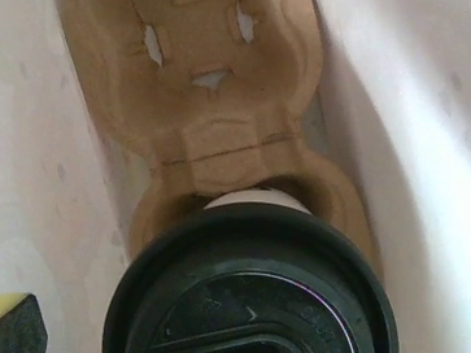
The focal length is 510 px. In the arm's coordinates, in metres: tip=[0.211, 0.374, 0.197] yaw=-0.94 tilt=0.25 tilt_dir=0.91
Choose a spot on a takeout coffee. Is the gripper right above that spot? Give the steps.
Takeout coffee: at (249, 309)
Spot straight below the gripper: (273, 202)
Offset right in the picture ≈ -0.007 m
Offset up in the picture ≈ -0.026 m
Picture right, in the arm's axes = (cos(yaw), sin(yaw)) = (cos(-0.94), sin(-0.94)) = (0.590, -0.808)
Picture up, in the arm's axes = (-sin(yaw), cos(yaw)) = (0.808, 0.590)
Move = offset right * picture right + offset up * picture up = -0.007 * (0.590, -0.808) + (-0.026) * (0.808, 0.590) = (-0.025, -0.010) m
Goal = tip + move = (0.211, 0.374) + (-0.025, -0.010) = (0.186, 0.364) m
Distance to move = sqrt((-0.025)^2 + (-0.010)^2) = 0.027 m
Lined up (within 0.02 m)? 0.027 >= 0.02, so no
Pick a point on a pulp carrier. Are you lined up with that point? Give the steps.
Pulp carrier: at (191, 49)
Spot straight below the gripper: (273, 202)
Offset right in the picture ≈ -0.044 m
Offset up in the picture ≈ 0.037 m
Picture right, in the arm's axes = (cos(yaw), sin(yaw)) = (cos(-0.94), sin(-0.94)) = (0.590, -0.808)
Picture up, in the arm's axes = (-sin(yaw), cos(yaw)) = (0.808, 0.590)
Move = offset right * picture right + offset up * picture up = -0.044 * (0.590, -0.808) + 0.037 * (0.808, 0.590) = (0.004, 0.057) m
Goal = tip + move = (0.211, 0.374) + (0.004, 0.057) = (0.215, 0.431) m
Distance to move = sqrt(0.004^2 + 0.057^2) = 0.057 m
Lined up (within 0.02 m)? 0.057 >= 0.02, so no
